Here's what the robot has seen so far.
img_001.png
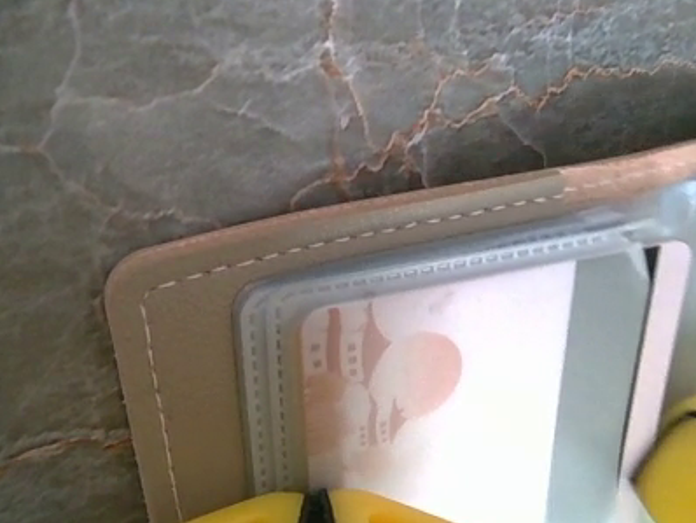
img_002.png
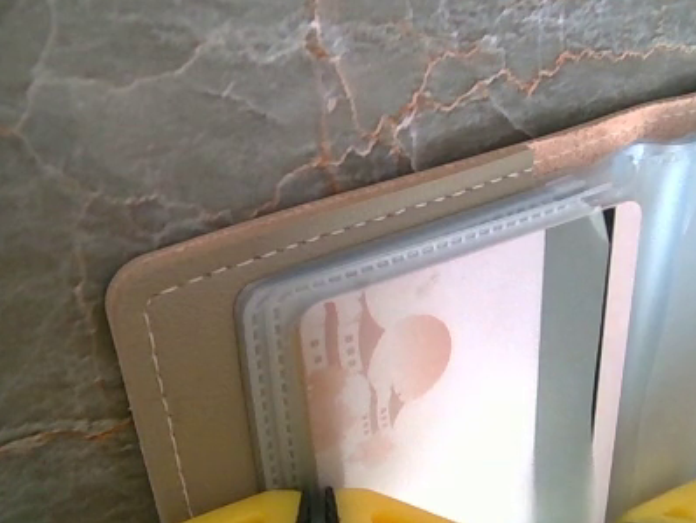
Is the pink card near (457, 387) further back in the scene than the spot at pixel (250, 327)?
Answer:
Yep.
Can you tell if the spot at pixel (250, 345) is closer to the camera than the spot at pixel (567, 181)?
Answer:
Yep.
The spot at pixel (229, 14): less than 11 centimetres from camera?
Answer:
Yep.
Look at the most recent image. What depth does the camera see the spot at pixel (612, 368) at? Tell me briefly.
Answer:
Maybe 12.0 centimetres.
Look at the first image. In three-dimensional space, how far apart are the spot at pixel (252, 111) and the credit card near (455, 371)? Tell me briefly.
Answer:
Approximately 4.3 centimetres.
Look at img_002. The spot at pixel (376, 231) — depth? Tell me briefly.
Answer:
Estimated at 8.6 centimetres.
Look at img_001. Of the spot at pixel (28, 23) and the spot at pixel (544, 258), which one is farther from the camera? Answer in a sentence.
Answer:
That would be the spot at pixel (544, 258).
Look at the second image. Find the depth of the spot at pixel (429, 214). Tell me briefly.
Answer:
Somewhere near 8.9 centimetres.
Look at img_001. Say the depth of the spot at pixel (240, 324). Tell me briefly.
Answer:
Maybe 7.7 centimetres.
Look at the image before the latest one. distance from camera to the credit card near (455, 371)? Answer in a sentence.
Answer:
It's roughly 9.2 centimetres from the lens.
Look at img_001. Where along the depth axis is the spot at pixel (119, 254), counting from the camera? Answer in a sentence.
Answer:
It's about 7.0 centimetres away.
